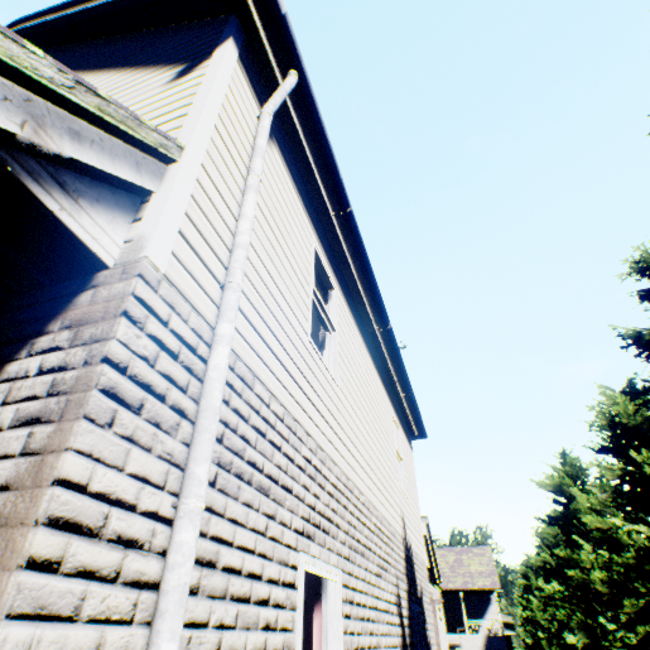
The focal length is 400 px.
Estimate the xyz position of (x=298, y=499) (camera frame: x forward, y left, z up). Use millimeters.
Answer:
(3045, 211, -1338)

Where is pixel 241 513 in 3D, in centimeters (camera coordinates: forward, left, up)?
(224, 48, -107)

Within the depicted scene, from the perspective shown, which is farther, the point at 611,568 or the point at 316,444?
the point at 611,568

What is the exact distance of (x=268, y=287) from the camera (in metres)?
3.31

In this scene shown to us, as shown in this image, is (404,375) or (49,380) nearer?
(49,380)

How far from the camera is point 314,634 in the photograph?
13.6 ft

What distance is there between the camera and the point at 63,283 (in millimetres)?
2022

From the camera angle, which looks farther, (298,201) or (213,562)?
(298,201)

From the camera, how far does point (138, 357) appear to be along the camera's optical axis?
5.62ft

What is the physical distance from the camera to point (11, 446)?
1425mm

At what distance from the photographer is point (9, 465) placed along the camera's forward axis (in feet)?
4.50

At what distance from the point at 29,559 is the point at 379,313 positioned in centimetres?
645

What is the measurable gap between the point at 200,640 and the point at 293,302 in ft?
8.81

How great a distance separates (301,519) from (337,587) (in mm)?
989

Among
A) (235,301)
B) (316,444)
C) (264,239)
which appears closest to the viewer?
(235,301)

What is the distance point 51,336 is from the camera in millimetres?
1771

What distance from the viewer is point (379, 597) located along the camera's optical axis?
477 centimetres

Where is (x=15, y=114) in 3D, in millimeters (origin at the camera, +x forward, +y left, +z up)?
(1499, 1154, 782)

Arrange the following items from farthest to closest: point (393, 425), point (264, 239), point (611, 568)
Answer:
1. point (611, 568)
2. point (393, 425)
3. point (264, 239)

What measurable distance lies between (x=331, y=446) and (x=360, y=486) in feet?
3.83

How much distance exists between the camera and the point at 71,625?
3.91 feet

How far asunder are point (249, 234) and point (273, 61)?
252 cm

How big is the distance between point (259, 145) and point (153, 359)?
2.37 m
